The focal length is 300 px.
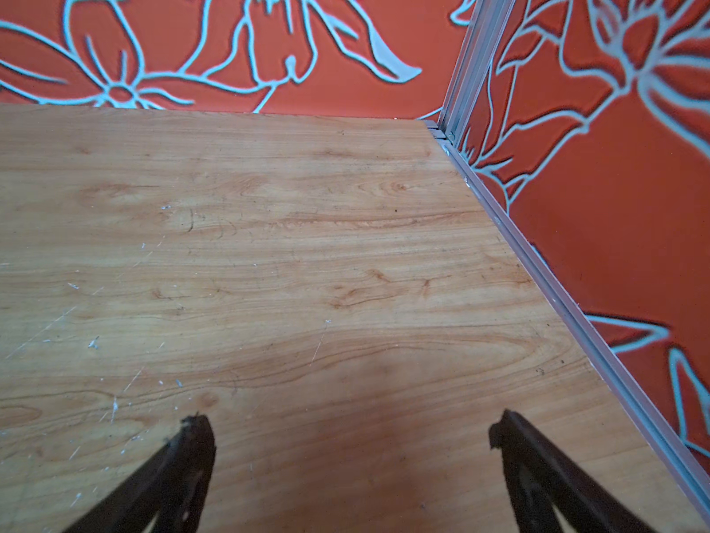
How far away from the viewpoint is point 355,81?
42.3 cm

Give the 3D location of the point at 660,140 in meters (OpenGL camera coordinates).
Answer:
(0.262, 0.100, -0.249)

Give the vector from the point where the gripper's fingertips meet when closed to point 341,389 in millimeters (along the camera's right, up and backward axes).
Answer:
(-10, -22, -89)

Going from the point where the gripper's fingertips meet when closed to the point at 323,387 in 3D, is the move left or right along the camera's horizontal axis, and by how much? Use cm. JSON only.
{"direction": "left", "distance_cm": 2.1}

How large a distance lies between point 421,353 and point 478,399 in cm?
4.4

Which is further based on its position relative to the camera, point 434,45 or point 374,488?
point 434,45

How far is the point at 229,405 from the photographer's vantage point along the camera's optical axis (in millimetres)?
172

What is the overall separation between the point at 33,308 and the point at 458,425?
27.3 cm

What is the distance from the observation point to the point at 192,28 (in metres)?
0.344

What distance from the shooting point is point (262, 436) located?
0.539 feet

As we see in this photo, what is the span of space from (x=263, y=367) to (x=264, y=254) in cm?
9.0

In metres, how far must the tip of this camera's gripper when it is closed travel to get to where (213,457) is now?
0.049

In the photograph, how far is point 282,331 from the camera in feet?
0.669

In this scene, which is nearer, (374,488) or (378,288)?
(374,488)

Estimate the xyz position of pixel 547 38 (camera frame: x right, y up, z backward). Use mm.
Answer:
(220, 243, -332)

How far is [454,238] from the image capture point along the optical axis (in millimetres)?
290

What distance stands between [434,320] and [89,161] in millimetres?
346

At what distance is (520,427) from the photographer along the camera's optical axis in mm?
88

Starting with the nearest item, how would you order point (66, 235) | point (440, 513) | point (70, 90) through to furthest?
point (440, 513) < point (66, 235) < point (70, 90)

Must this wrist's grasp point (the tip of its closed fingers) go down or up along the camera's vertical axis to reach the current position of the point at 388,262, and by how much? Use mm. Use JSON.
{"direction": "up", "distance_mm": 52}

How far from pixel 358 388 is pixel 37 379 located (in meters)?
0.179

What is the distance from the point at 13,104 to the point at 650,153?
642 millimetres

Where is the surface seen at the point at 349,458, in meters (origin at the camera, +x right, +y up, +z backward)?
(-0.003, -0.097, -0.163)

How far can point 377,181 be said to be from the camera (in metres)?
0.332

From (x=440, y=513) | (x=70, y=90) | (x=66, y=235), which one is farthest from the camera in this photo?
(x=70, y=90)

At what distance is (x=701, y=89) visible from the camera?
0.222 meters

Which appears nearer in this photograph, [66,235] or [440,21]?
[66,235]
